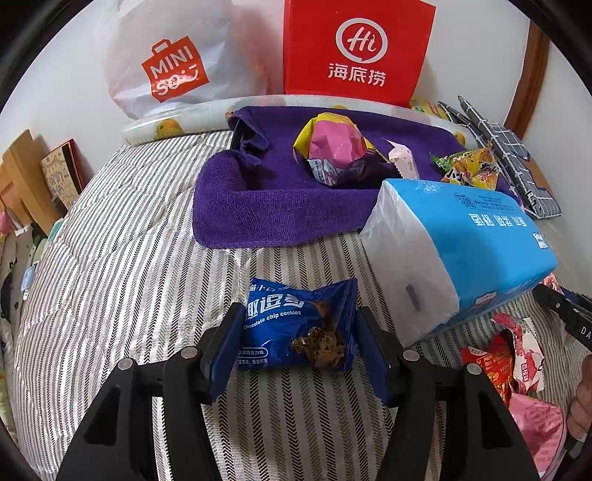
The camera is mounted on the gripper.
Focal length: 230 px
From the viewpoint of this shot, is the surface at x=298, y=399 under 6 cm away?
No
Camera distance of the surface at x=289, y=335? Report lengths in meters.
0.10 m
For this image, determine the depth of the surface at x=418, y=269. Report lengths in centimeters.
10 cm
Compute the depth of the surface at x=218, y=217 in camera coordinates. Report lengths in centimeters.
14 cm
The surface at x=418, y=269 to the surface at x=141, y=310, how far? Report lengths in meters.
0.16 m
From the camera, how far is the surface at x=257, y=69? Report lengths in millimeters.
270 mm
